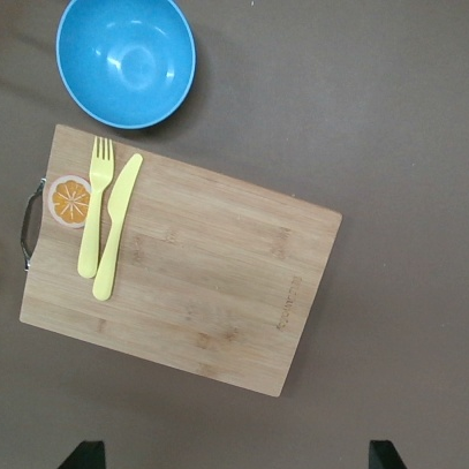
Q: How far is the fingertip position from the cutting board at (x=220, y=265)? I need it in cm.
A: 36.3 cm
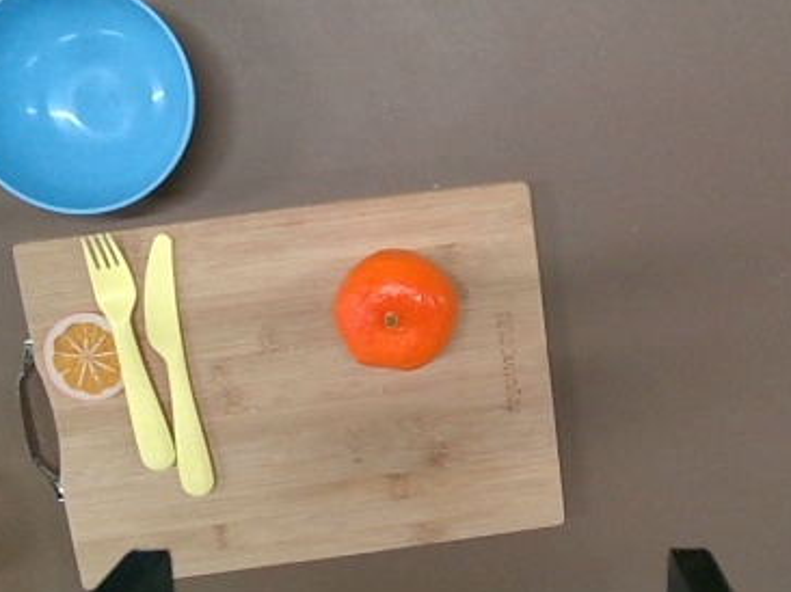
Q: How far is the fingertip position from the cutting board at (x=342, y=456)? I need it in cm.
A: 40.8 cm
